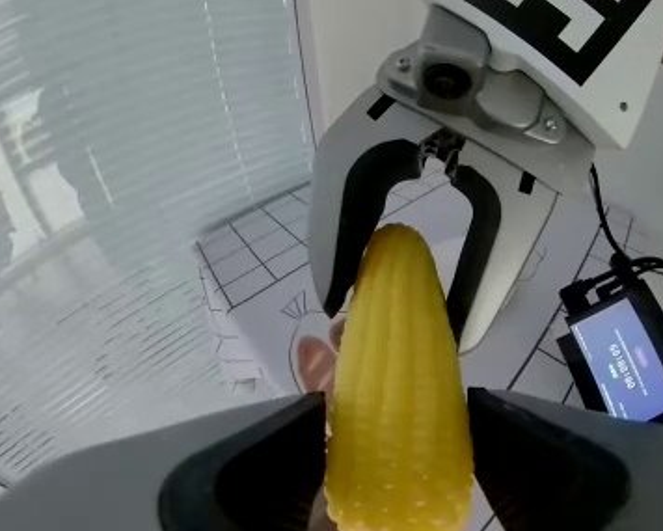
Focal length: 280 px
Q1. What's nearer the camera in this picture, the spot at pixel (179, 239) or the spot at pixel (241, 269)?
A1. the spot at pixel (241, 269)

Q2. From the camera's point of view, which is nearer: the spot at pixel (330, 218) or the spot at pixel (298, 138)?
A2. the spot at pixel (330, 218)

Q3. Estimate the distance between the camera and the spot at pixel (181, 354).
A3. ~59.9 cm

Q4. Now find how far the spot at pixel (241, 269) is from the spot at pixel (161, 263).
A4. ~20.0 cm

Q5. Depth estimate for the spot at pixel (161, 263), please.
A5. ~49.8 cm

